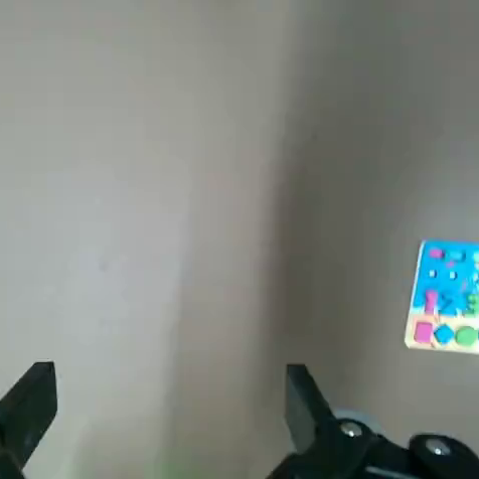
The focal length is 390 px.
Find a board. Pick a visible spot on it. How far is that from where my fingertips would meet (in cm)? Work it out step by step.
Where the fingertips would meet: pixel (173, 369), depth ≈ 15.6 cm
Board: pixel (461, 308), depth ≈ 61.8 cm
Forward = object depth − fingertip depth = 61.8 − 15.6 = 46.2 cm
Right of the fingertips ≈ 43.6 cm
Down from the fingertips ≈ 5.4 cm
Distance = √(forward² + right² + down²) = √(46.2² + 43.6² + 5.4²) = 63.8 cm
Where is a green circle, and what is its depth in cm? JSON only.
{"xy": [466, 335], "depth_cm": 62.5}
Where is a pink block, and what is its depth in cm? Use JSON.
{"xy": [424, 332], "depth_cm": 62.7}
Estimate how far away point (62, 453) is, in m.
0.685
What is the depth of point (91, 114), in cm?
59.7
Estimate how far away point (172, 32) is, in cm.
57.6
